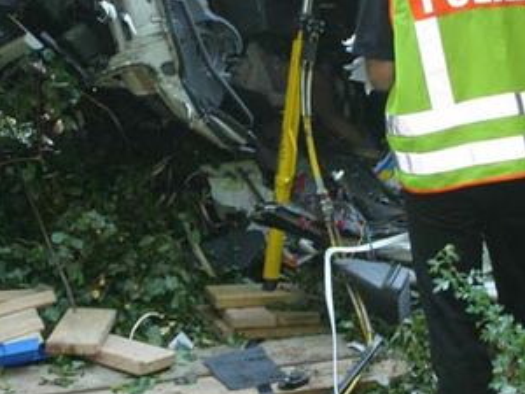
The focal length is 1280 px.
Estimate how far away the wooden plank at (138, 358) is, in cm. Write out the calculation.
Edges: (98, 347), (170, 367)
Physical size ≈ 22.3 cm
Size in pixels = √((170 - 98)² + (367 - 347)²) = 75 px
Distance from the camera = focal length × physical size / size in pixels = 1280 × 22.3 / 75 = 380.6 cm
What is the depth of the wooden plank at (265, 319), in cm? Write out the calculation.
Edges: (221, 317), (320, 317)
Physical size ≈ 32.6 cm
Size in pixels = 320 - 221 = 99 px
Distance from the camera = focal length × physical size / size in pixels = 1280 × 32.6 / 99 = 421.5 cm
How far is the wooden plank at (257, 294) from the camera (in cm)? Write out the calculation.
Edges: (206, 297), (306, 293)
Physical size ≈ 33.9 cm
Size in pixels = √((306 - 206)² + (297 - 293)²) = 100 px
Distance from the camera = focal length × physical size / size in pixels = 1280 × 33.9 / 100 = 433.9 cm
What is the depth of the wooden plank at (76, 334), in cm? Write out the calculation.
Edges: (47, 351), (115, 311)
Physical size ≈ 24.4 cm
Size in pixels = √((115 - 47)² + (351 - 311)²) = 79 px
Distance from the camera = focal length × physical size / size in pixels = 1280 × 24.4 / 79 = 395.3 cm
